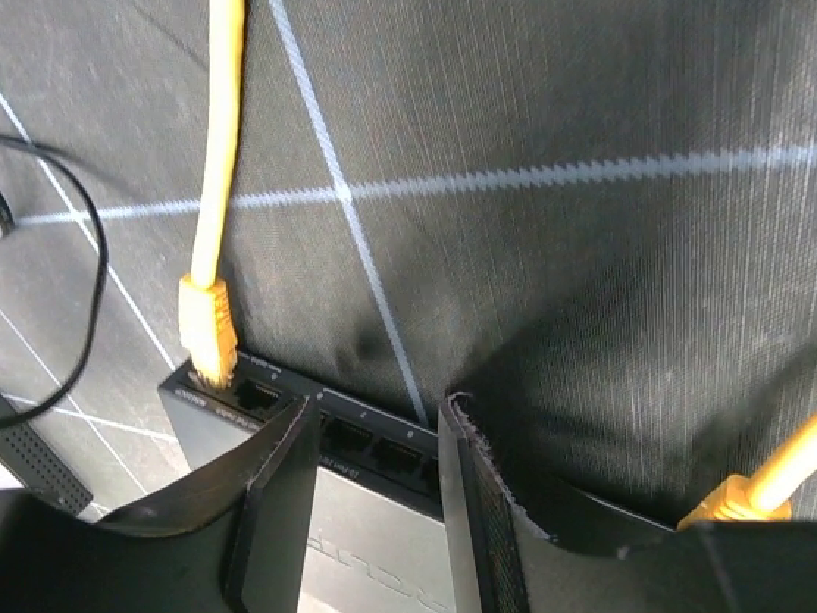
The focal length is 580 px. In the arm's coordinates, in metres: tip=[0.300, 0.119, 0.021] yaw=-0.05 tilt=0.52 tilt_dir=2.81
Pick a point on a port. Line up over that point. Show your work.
Port: pixel (393, 457)
Spot straight below the gripper: (393, 387)
Gap right in the image ≈ 0.008 m
Gap up in the image ≈ -0.008 m
Image right, in the arm's axes = (cos(yaw), sin(yaw)) = (cos(-0.05), sin(-0.05)) = (0.999, -0.050)
Image up, in the arm's axes = (-sin(yaw), cos(yaw)) = (0.050, 0.999)
Move = gap right × image right + gap up × image up = 0.008 × (0.999, -0.050) + (-0.008) × (0.050, 0.999) = (0.008, -0.008) m
Target = tip + move = (0.300, 0.119) + (0.008, -0.008) = (0.308, 0.111) m
Length of the move = √(0.008² + (-0.008)²) = 0.011 m
Lined up to begin with (within 0.02 m)? 0.011 < 0.02, so yes
